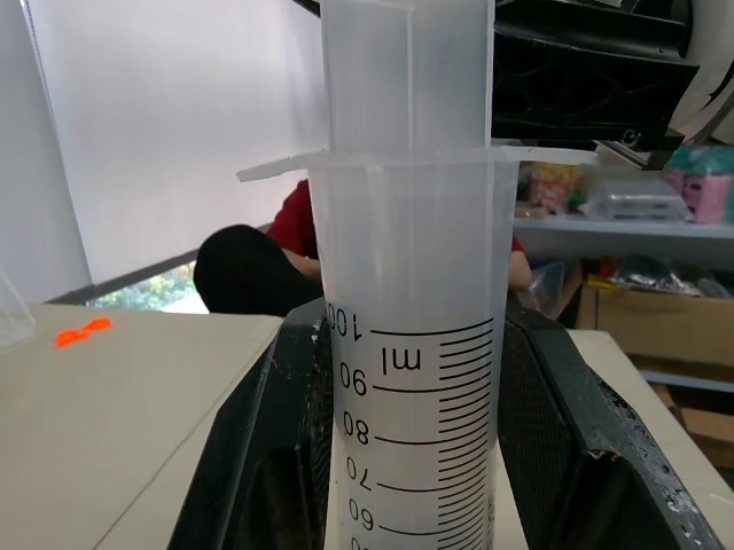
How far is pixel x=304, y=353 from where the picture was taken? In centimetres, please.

7.4 cm

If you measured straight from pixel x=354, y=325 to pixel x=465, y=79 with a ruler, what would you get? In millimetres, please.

45 mm

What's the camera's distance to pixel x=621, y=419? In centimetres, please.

6.2 cm

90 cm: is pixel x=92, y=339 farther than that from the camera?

No

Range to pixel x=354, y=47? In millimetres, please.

71 mm

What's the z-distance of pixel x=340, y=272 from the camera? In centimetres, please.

7.9 cm

